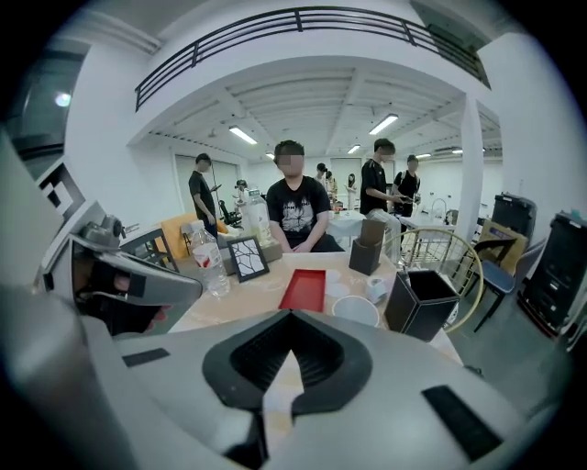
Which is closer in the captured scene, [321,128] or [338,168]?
[321,128]

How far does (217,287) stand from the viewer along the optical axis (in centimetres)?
35.7

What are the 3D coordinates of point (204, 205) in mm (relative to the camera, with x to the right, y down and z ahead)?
(-1112, -409, 1530)

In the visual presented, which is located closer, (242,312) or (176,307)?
(242,312)

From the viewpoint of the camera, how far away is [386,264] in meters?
0.430

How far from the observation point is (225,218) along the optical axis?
11.871ft

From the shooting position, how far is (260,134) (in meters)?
3.041

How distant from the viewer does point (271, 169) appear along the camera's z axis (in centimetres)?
455.7

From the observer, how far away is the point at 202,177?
1.545m

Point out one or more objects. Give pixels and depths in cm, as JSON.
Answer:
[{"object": "white cup", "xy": [357, 311], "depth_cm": 21.2}, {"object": "red tray", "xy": [304, 289], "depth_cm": 36.8}]

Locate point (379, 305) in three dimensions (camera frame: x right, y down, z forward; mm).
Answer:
(204, 160, 280)

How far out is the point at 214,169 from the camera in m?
3.571

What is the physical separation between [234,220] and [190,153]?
2134mm

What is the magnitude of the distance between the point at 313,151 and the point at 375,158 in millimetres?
3979

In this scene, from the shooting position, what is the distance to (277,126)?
110.58 inches

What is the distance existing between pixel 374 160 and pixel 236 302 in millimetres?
1848

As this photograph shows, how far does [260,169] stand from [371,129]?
3703mm

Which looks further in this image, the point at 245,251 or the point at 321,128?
the point at 321,128
